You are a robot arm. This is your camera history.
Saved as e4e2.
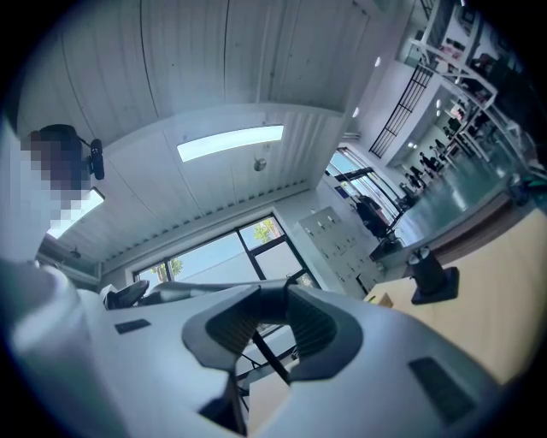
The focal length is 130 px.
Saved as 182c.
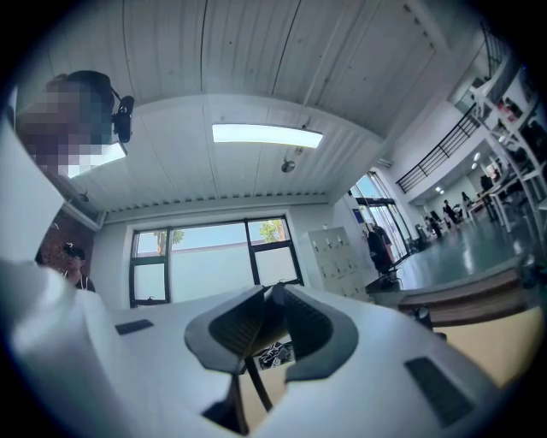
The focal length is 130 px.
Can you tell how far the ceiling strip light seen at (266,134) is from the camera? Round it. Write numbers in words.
one hundred thirteen centimetres
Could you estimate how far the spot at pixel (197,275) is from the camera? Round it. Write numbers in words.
two hundred thirteen centimetres
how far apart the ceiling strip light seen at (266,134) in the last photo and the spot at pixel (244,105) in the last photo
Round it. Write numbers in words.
forty-three centimetres
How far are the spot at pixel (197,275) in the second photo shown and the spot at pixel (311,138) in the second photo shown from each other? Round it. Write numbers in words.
two hundred eighty centimetres
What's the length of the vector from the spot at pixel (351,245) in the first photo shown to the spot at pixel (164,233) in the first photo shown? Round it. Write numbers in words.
three hundred fifty centimetres
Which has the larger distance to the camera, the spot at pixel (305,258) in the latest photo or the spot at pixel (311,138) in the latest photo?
the spot at pixel (305,258) in the latest photo
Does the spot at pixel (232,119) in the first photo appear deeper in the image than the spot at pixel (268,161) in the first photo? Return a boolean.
false
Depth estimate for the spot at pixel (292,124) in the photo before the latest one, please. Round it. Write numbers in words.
one hundred seventy centimetres
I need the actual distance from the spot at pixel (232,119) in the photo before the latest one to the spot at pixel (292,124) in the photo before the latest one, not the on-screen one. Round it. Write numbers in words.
ninety-five centimetres
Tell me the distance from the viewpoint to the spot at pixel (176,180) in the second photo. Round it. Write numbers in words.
one hundred seventy-one centimetres
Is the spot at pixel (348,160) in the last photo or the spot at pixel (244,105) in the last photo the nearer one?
the spot at pixel (244,105) in the last photo
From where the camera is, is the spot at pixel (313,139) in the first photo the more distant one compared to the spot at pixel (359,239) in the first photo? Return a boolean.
false
